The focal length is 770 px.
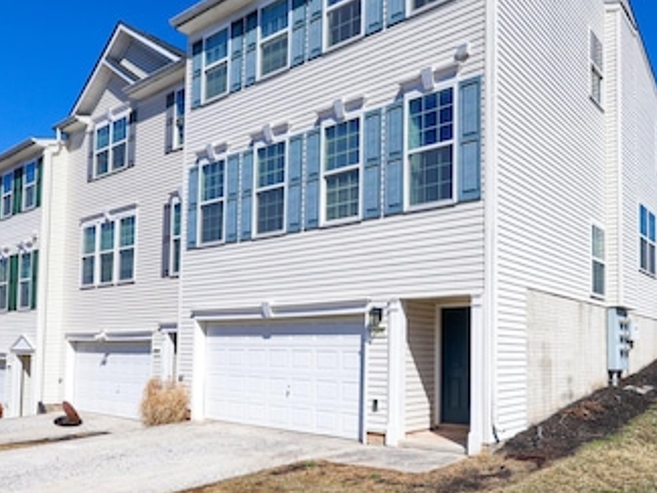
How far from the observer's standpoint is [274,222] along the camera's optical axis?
51.1 ft

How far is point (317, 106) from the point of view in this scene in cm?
1467

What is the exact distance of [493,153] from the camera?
11.4 meters

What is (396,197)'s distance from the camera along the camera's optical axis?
1277cm

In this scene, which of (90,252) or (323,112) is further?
(90,252)

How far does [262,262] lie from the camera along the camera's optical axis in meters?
15.6

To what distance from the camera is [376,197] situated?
43.2ft

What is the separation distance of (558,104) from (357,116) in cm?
375

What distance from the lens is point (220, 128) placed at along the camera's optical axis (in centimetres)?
1730

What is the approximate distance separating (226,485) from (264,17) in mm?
10067

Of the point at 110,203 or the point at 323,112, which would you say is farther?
the point at 110,203

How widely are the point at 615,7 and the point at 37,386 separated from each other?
1891cm

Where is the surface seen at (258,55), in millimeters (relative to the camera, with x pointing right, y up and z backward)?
(-1477, 4076, -16430)

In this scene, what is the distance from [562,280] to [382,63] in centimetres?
507

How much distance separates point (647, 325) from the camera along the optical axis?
1873 centimetres

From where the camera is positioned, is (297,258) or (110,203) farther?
(110,203)

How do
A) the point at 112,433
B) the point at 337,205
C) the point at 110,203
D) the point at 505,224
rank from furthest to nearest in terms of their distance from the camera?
1. the point at 110,203
2. the point at 112,433
3. the point at 337,205
4. the point at 505,224

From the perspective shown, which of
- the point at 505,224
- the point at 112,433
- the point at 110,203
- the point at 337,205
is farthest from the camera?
the point at 110,203

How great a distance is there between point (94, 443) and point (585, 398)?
9151 millimetres

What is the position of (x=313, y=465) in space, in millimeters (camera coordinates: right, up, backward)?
(-203, -3144, -11291)

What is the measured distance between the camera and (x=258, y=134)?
16.1 m

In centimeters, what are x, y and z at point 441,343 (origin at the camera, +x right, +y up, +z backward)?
(195, -166, -1322)

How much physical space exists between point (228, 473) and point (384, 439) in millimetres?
2726
